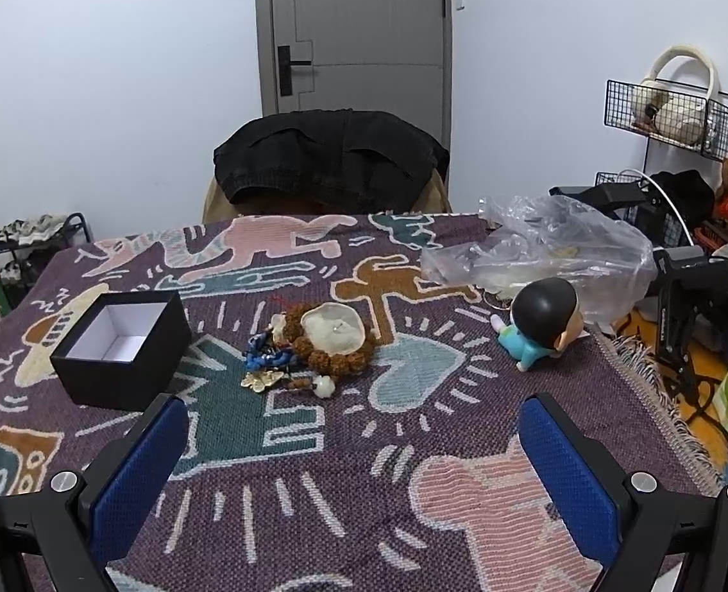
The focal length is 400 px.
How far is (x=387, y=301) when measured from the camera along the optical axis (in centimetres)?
45.1

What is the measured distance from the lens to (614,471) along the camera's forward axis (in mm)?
68

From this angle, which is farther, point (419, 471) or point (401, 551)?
point (419, 471)

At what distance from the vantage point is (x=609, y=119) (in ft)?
1.96

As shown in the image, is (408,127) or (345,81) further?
(345,81)

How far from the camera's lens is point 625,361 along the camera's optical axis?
337mm

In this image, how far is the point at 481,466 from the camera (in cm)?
26.0

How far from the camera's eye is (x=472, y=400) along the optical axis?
317 millimetres

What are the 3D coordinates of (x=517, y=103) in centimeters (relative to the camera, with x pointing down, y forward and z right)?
(-64.8, 115.7, 52.5)

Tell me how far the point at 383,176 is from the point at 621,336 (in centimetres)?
54.3

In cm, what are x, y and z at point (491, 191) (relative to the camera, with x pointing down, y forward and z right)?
(-41.2, 147.5, 50.8)

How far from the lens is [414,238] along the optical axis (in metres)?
0.59

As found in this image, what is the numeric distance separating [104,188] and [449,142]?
68.25 inches

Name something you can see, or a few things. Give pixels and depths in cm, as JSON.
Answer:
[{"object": "patterned cloth", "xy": [283, 484], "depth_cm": 25.3}]

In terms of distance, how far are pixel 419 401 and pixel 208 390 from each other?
187mm

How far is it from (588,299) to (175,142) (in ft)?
5.89

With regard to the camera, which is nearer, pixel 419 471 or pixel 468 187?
pixel 419 471

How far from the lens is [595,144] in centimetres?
83.0
